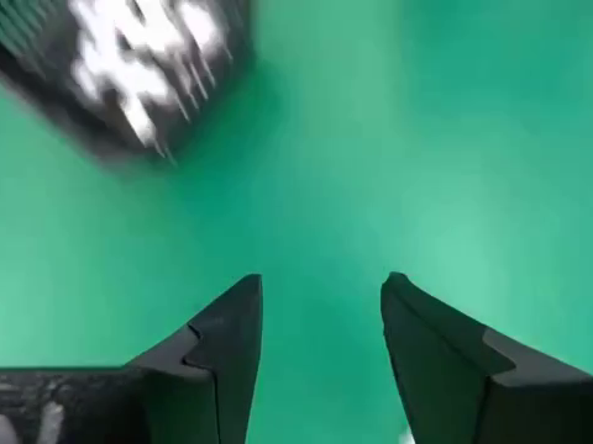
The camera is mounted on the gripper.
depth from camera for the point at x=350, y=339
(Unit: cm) 19.9 cm
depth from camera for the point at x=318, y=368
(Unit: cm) 19.8 cm
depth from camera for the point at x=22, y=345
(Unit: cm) 21.9 cm
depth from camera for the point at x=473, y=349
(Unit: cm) 6.7 cm
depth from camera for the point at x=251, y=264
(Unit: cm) 21.1 cm
